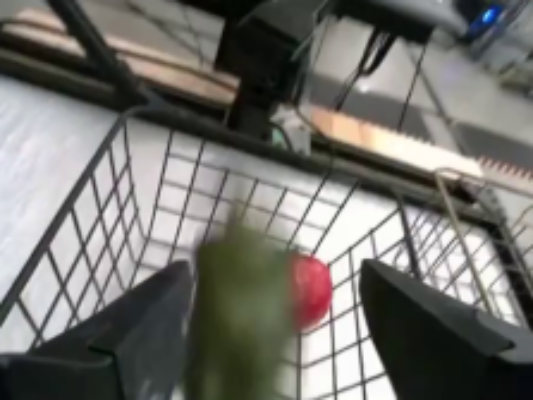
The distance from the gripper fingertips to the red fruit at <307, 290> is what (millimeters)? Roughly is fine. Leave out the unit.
194
